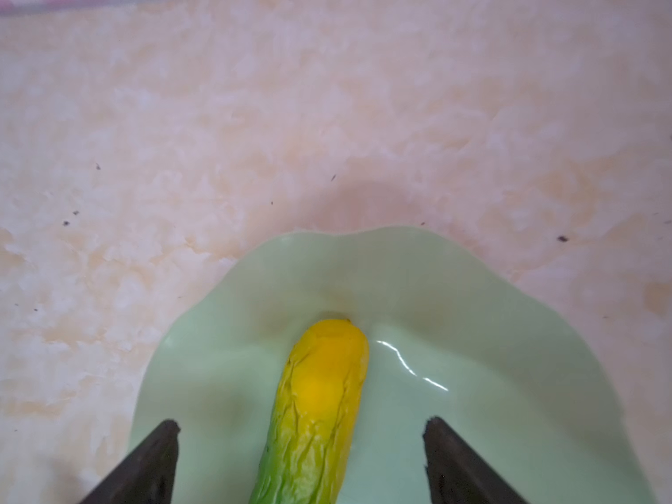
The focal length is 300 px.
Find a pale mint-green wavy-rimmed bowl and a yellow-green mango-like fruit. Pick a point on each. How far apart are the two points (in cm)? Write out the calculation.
Pale mint-green wavy-rimmed bowl: pixel (476, 356), depth ≈ 15.2 cm
Yellow-green mango-like fruit: pixel (317, 397), depth ≈ 14.9 cm
Gap across the image ≈ 8.3 cm
Depth gap = 15.2 - 14.9 = 0.3 cm
Straight-line distance = sqrt(gap across the image^2 + depth gap^2) = sqrt(8.3^2 + 0.3^2) = 8.3 cm
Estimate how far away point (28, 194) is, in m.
0.264
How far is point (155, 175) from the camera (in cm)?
24.8
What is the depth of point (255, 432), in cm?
18.9
